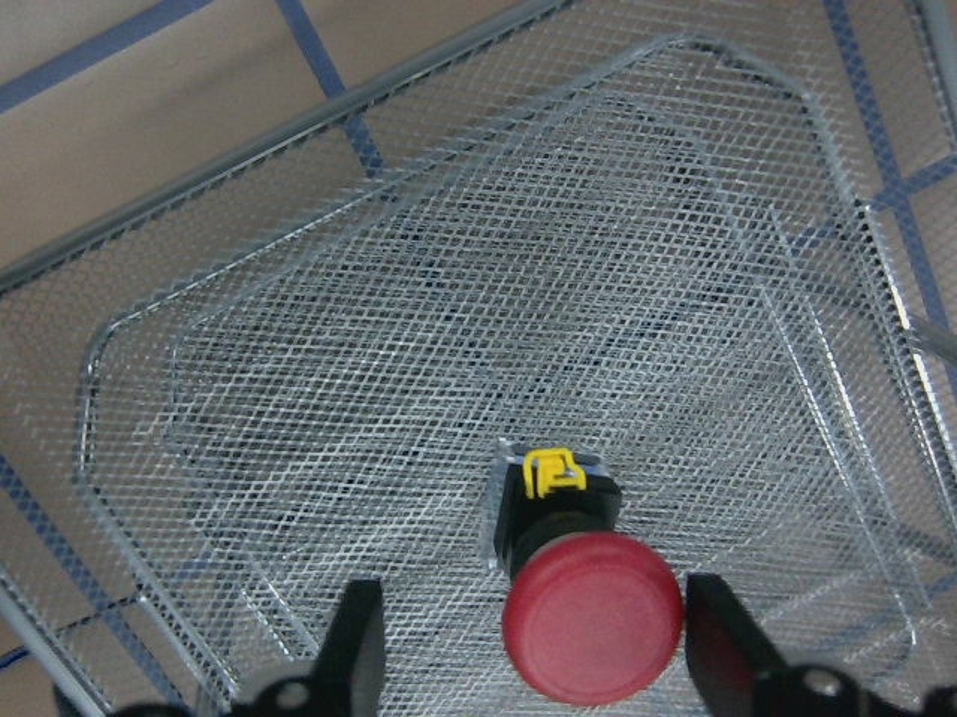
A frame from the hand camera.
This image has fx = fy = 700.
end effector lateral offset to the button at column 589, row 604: Right 1.3 cm.
